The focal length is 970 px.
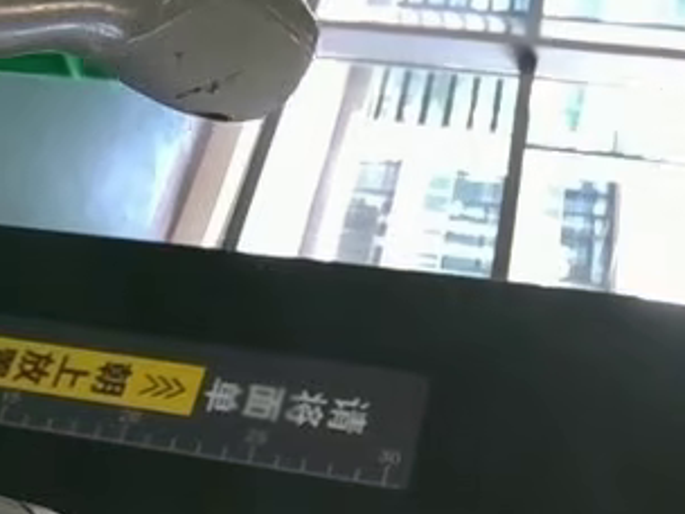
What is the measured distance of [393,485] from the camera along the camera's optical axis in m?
0.296

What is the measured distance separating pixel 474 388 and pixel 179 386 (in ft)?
0.320

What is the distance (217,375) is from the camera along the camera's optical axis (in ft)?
1.056

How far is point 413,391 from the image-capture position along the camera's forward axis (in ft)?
1.039

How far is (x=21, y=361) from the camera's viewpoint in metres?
0.329

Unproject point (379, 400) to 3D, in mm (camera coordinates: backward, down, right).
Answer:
(-315, 47, 12)

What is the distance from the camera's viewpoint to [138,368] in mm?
325

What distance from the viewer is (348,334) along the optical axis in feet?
1.086

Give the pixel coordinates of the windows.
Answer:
(537, 237)

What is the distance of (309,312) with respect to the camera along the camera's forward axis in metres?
0.336

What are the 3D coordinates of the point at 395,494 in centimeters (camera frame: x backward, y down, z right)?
(-29.5, 7.3, 1.6)

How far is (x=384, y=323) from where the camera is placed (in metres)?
0.333
